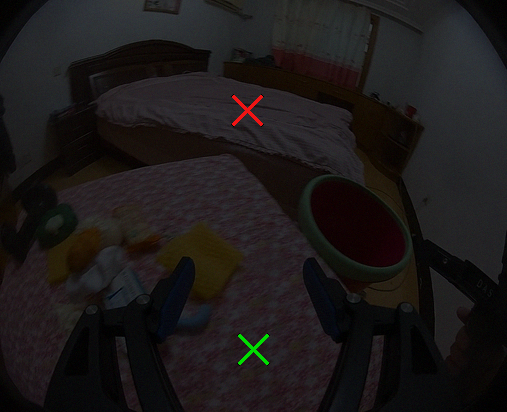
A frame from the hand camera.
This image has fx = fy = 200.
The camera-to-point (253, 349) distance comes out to 0.165m.
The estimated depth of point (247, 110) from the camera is 1.043m.
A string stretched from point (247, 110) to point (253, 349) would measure 1.139m.
